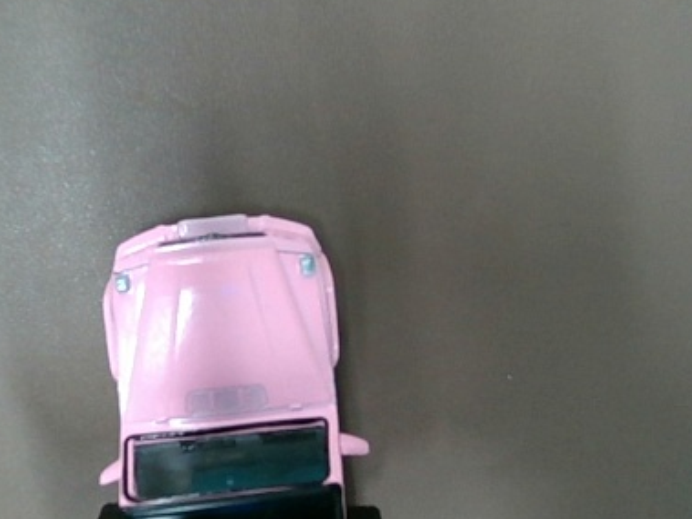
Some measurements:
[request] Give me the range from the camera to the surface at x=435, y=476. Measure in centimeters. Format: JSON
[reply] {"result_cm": 18.7}
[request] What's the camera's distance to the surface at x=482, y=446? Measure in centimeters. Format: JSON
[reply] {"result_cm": 18.8}
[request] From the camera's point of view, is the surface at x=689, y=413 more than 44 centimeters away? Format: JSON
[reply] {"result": false}
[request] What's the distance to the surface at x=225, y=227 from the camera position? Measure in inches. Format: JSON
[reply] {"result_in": 6.2}
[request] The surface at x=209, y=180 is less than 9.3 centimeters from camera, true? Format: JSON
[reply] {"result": false}
